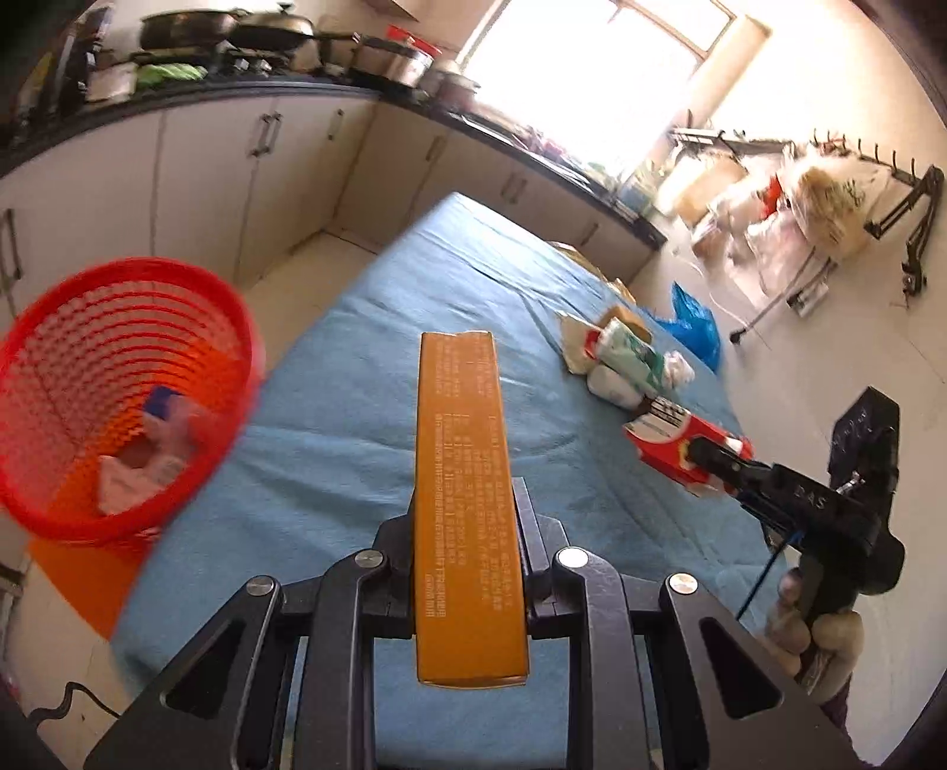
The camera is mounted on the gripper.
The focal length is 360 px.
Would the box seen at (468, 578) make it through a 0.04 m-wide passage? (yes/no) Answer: yes
